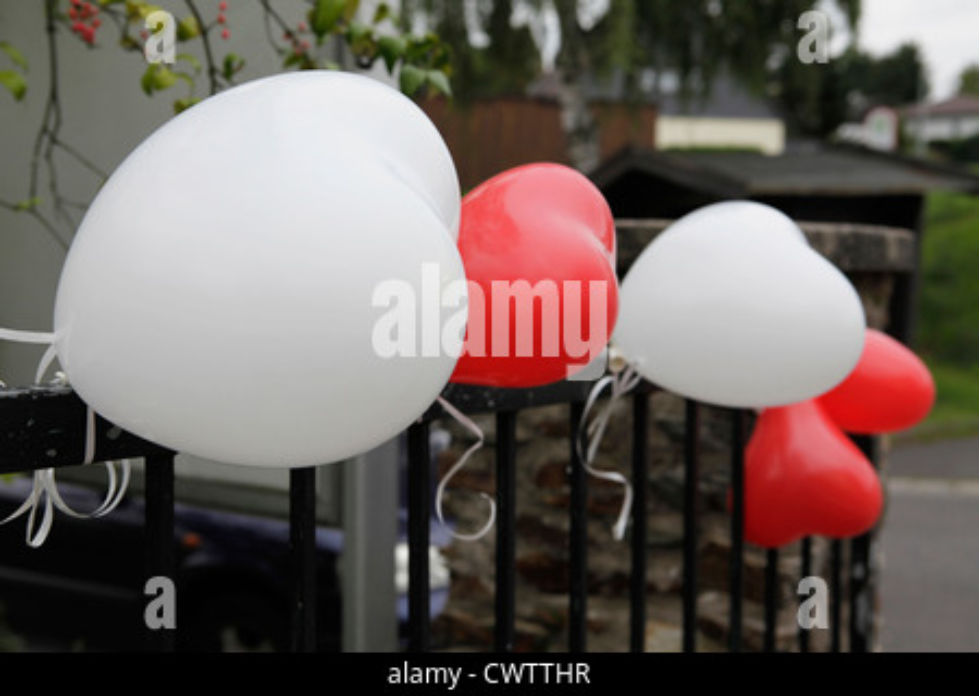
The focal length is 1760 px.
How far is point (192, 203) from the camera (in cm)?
123.1
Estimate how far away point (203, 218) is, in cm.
122.4
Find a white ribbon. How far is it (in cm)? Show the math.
Position in the image: (599, 429)
Endpoints: (608, 375), (618, 540)
Apparent span = sqrt((618 - 608)^2 + (540 - 375)^2) = 165 px
Actual span: about 17.0 cm
Depth = focal length * actual span / apparent span = 1760 * 17.0 / 165 = 181.3 cm
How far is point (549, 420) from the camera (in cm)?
255.6
